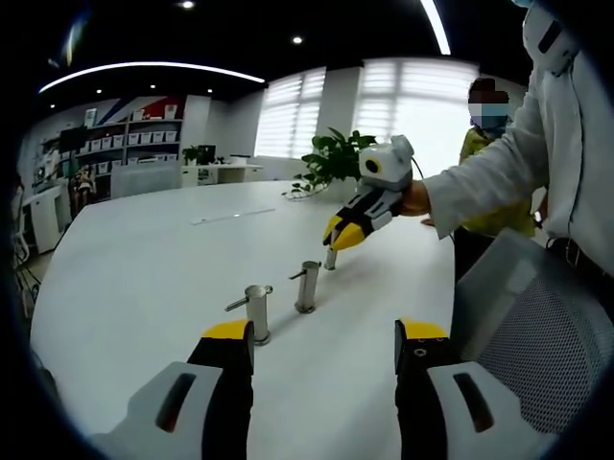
distance camera to the point at <186, 179>: 2243 mm
further back: the point at <293, 336> or the point at <363, 195>: The point at <363, 195>
the point at <392, 247> z distance from camera: 488 mm
the point at <293, 362> depth: 163 mm
camera-to-point at <201, 140> distance: 4059 mm
measured depth of the point at <340, 77>: 2464 mm
the point at <293, 362> to the point at <363, 195> straight line: 258 mm
